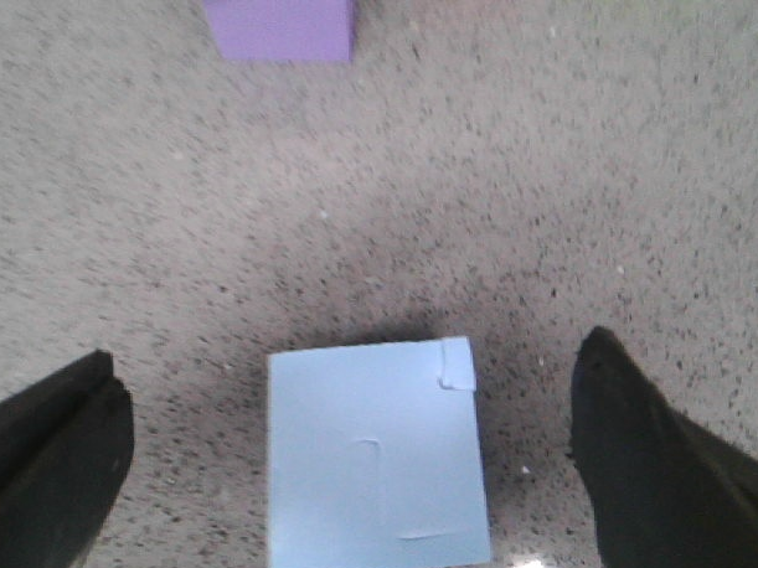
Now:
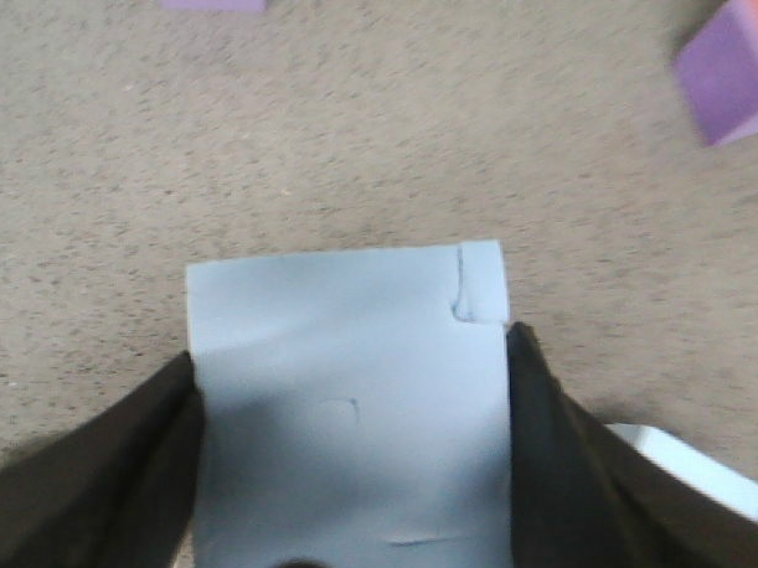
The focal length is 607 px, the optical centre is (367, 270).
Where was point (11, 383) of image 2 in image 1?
hidden
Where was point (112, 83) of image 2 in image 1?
[159, 151]
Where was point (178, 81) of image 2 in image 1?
[240, 147]
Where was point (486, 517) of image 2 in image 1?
moved
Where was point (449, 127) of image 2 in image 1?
[593, 200]
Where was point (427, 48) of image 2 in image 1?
[558, 100]
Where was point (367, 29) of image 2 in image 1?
[479, 77]
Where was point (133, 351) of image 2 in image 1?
[169, 514]
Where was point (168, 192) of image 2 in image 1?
[223, 290]
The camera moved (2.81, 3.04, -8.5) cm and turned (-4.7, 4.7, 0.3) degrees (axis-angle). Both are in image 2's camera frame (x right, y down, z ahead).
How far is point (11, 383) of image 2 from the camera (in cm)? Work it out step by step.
Match in image 1: hidden, so can't triangulate
Depth ≈ 30.4 cm
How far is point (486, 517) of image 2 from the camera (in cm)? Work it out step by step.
Match in image 1: it moved, so can't triangulate
Depth ≈ 10.9 cm
